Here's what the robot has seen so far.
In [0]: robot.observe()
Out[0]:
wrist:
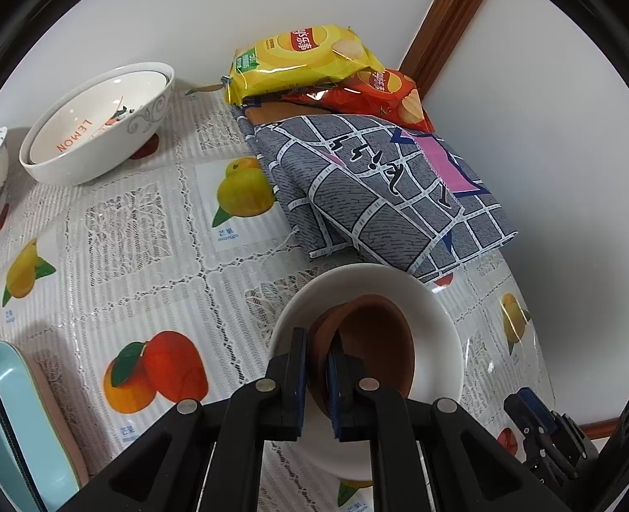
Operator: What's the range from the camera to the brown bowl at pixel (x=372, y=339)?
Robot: 13.4cm
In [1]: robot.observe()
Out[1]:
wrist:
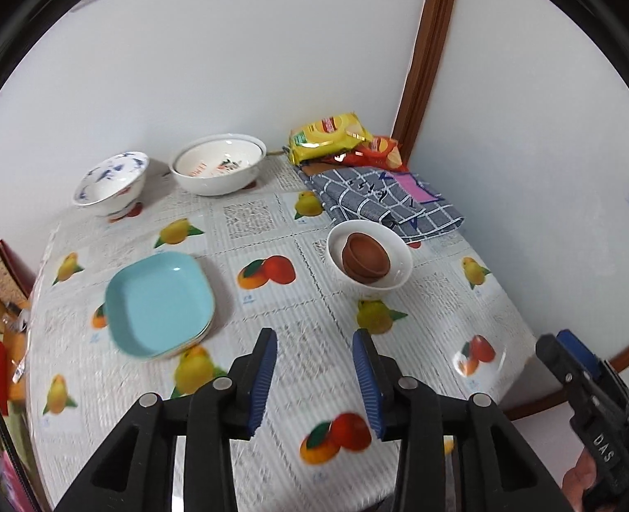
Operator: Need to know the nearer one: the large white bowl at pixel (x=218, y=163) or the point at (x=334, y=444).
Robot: The point at (x=334, y=444)
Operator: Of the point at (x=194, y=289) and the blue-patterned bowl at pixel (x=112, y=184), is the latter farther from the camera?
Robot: Yes
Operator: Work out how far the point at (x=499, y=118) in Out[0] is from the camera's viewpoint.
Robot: 31.0cm
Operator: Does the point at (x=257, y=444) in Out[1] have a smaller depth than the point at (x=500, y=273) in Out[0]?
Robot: Yes
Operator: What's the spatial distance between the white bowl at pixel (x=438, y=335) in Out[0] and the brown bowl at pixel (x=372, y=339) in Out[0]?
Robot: 5.0cm
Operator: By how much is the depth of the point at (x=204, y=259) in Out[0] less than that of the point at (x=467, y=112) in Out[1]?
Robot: 30.3cm
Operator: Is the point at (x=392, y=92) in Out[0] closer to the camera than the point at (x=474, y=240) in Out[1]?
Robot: Yes
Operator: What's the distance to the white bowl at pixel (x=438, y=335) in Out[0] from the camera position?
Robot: 14.5cm
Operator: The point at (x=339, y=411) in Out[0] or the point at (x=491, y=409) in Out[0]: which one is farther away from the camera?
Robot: The point at (x=491, y=409) in Out[0]
